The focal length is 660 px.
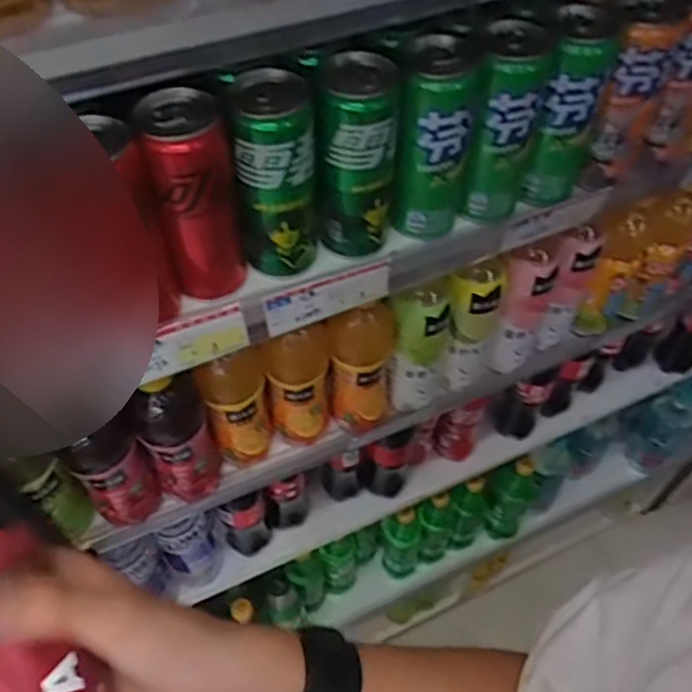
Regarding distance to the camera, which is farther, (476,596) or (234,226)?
(476,596)

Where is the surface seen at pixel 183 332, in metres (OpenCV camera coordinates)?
(-0.119, -0.010, 0.484)

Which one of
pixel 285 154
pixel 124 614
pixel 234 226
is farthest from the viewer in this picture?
pixel 234 226

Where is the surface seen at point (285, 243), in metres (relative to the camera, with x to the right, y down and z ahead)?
(-0.045, -0.076, 0.487)

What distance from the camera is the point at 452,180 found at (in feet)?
1.619

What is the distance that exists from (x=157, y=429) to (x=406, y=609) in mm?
1074

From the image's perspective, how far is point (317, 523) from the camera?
939 millimetres

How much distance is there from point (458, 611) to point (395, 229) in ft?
4.063

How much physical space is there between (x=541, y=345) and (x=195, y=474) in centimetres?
41.3

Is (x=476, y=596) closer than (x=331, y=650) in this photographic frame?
No

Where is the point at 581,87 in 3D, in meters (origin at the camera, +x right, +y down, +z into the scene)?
(0.170, -0.186, 0.476)

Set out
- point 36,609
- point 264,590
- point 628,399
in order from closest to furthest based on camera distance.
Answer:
1. point 36,609
2. point 264,590
3. point 628,399

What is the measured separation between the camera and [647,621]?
0.303 meters

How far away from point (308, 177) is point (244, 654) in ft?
0.970

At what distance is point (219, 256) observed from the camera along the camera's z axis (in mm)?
486

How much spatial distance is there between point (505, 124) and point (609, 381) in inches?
26.60

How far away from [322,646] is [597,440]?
3.021 ft

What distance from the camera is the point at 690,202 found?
2.138ft

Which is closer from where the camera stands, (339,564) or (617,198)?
(617,198)

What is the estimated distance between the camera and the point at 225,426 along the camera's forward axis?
62.8 centimetres

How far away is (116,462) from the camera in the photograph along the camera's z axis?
0.559m

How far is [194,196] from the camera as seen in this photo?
428mm

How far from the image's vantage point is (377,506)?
96.1cm
